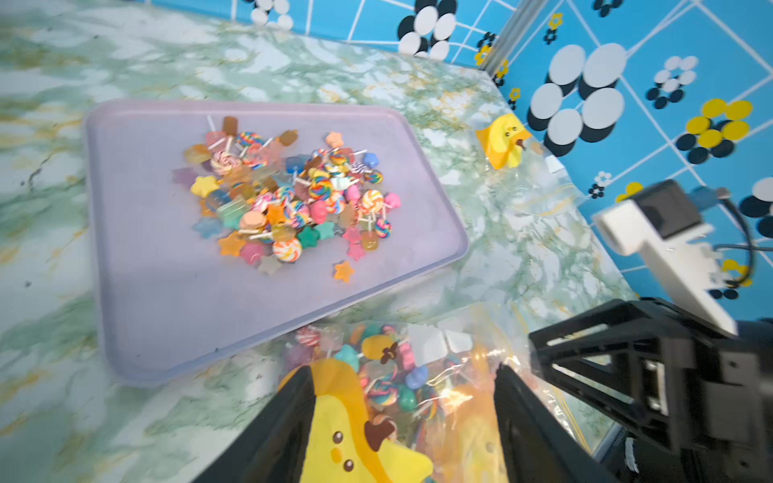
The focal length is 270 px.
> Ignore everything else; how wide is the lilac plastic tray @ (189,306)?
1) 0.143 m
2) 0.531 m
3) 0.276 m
3) 0.276 m
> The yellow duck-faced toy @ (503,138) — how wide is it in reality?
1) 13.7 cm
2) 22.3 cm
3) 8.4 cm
3) 8.4 cm
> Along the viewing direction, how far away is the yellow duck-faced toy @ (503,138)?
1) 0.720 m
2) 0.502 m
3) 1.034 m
2) 0.502 m
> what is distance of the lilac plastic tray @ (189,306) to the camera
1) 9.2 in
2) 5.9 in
1) 9.2 in
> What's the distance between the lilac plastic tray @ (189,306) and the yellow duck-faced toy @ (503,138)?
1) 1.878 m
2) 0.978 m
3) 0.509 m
3) 0.509 m
